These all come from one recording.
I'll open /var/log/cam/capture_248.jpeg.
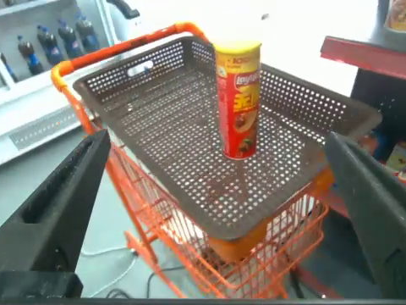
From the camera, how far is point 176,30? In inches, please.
27.3 in

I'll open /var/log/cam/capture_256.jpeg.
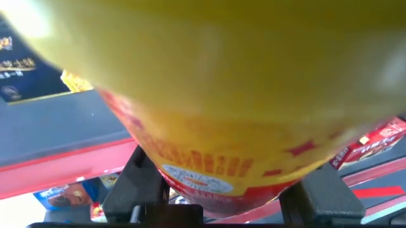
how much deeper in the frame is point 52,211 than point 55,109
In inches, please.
8.7 in

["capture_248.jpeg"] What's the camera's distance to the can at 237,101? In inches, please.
16.6 in

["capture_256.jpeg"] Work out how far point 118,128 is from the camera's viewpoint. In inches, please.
10.5 in

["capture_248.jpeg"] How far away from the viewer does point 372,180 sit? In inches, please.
3.8 in

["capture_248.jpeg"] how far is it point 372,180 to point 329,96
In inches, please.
17.7 in

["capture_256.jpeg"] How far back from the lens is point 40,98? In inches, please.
12.0 in

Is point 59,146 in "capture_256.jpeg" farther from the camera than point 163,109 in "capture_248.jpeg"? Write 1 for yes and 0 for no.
0

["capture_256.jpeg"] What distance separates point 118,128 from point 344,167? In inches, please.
29.6 in

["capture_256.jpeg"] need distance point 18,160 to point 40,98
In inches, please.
4.4 in

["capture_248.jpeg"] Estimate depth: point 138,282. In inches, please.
42.5 in

